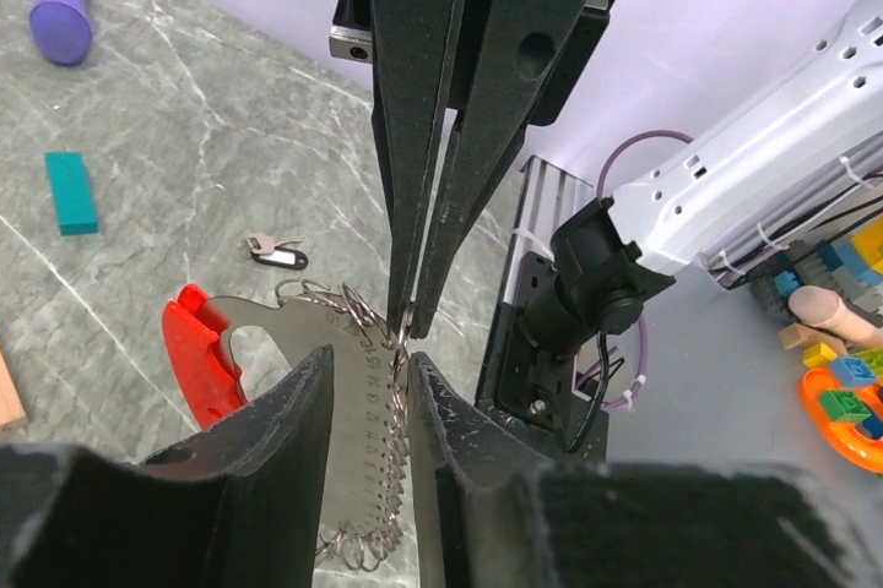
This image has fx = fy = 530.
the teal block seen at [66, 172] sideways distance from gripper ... left 25.0 cm
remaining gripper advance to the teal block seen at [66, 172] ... 25.1 cm
